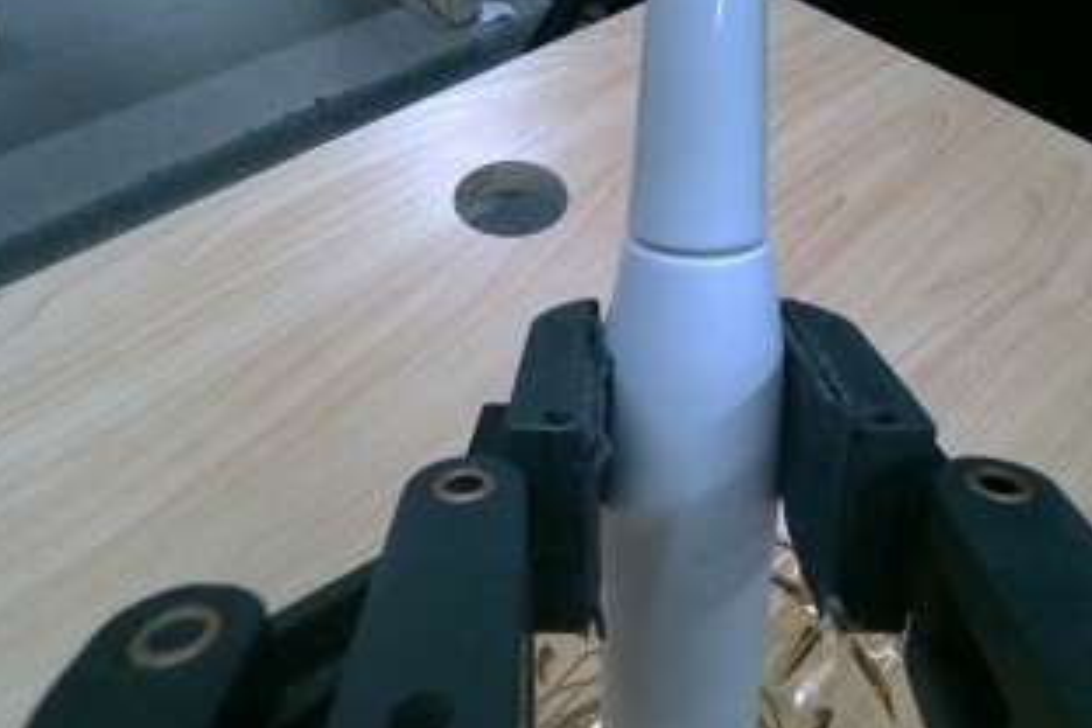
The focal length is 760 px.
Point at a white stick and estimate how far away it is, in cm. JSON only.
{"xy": [694, 313], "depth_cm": 8.8}
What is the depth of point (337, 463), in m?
0.24
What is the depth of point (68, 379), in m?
0.26
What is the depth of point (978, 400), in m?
0.28
